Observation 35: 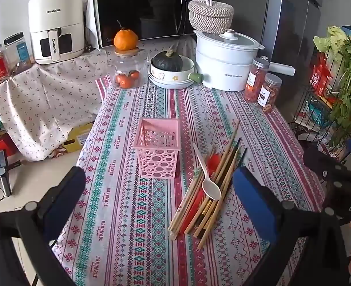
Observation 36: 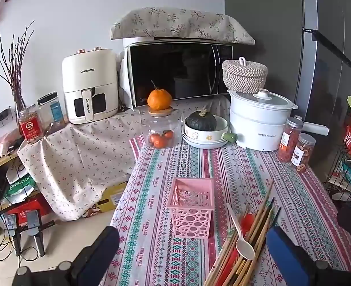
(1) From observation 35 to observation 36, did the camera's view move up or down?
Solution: up
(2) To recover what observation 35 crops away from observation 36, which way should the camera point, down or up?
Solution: up
